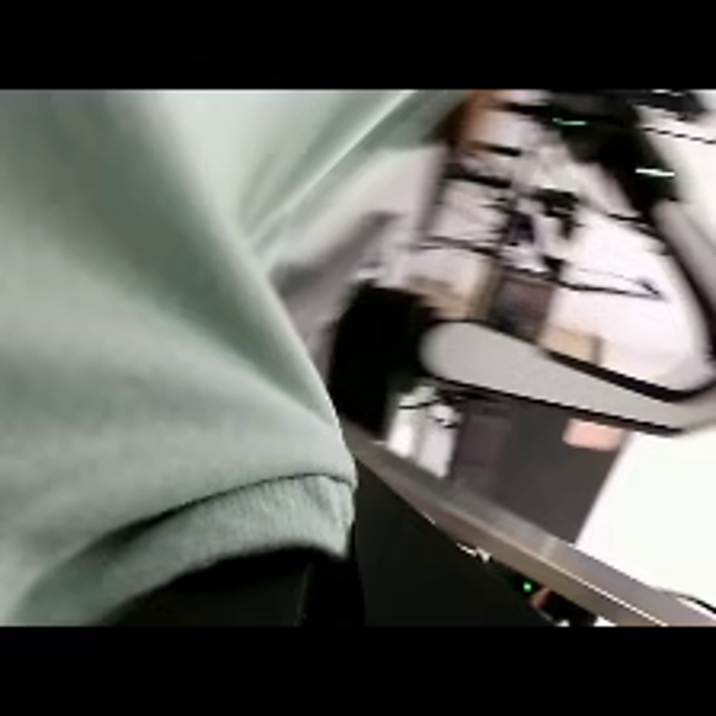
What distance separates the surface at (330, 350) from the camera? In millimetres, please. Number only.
686
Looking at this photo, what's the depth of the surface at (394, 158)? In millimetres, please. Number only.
753
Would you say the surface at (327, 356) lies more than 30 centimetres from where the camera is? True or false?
True
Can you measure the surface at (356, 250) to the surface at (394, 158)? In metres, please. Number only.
0.107
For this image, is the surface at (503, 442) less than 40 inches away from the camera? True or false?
False
